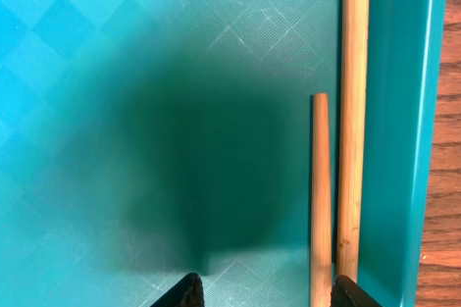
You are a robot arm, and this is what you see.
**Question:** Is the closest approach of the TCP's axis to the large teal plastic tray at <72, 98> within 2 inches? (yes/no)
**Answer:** No

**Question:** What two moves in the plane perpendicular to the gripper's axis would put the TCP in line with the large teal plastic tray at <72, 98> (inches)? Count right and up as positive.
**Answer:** -2.3, 2.1

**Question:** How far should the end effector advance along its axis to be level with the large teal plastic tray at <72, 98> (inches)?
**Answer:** 0.9

